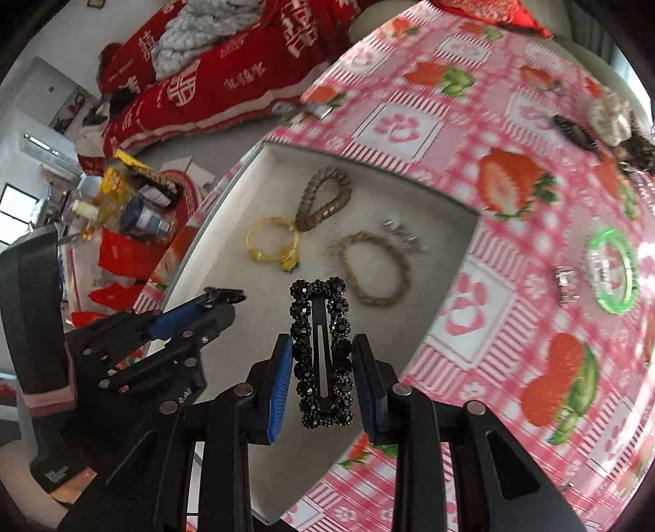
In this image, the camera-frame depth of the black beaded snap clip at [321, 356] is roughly 12 centimetres.
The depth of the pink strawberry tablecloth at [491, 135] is 17 centimetres.
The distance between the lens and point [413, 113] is 21 centimetres.
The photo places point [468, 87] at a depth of 19 centimetres.
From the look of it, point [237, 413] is 7 centimetres from the camera.
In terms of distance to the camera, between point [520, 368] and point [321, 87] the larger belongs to point [321, 87].
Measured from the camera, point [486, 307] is 15 centimetres away.
